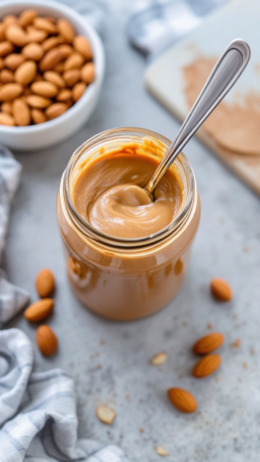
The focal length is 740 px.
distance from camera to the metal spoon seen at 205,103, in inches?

Roughly 16 in.

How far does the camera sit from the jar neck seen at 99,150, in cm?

The jar neck seen at 99,150 sits about 46 cm away.

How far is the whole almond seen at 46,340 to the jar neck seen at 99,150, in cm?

My estimate is 14 cm.

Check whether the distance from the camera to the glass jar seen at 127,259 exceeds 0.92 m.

No

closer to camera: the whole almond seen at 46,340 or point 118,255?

Point 118,255, by the look of it.

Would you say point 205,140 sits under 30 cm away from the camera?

No

